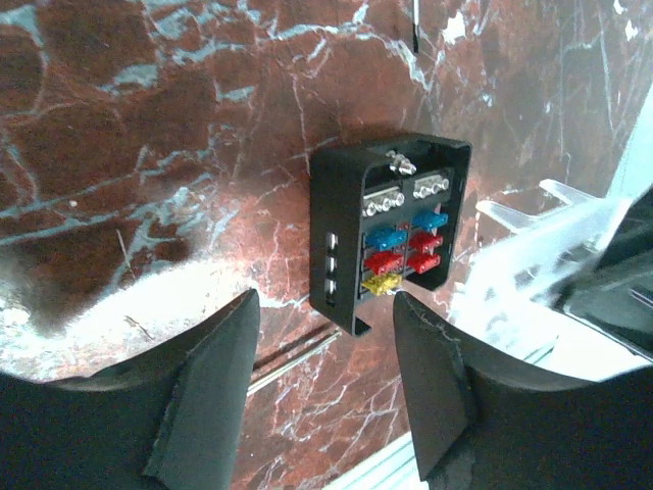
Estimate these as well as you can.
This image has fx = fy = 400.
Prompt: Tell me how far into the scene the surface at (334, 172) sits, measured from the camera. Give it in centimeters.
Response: 16.9 centimeters from the camera.

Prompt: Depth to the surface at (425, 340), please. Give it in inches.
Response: It's roughly 4.1 inches from the lens.

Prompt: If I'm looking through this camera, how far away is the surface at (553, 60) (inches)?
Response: That's 12.4 inches.

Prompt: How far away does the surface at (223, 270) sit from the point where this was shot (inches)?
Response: About 6.6 inches from the camera.

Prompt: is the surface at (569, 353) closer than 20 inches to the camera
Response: no

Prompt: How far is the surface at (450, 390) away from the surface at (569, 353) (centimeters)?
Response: They're about 78.7 centimeters apart.

